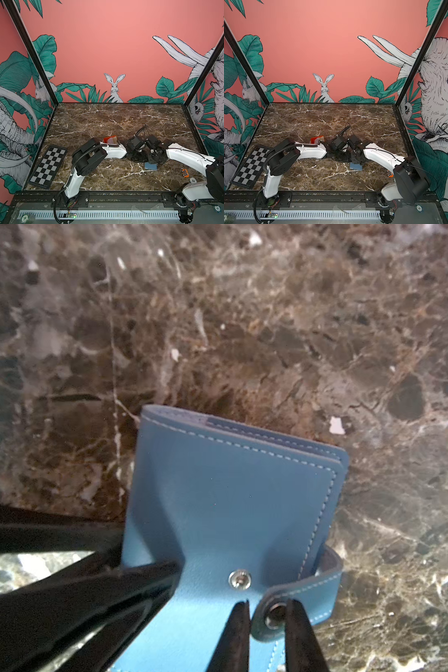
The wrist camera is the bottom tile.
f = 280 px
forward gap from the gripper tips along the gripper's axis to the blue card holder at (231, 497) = 2.0 centimetres
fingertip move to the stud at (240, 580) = left: 0.9 centimetres, then up: 0.0 centimetres, then forward: 1.4 centimetres
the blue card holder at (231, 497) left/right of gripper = left
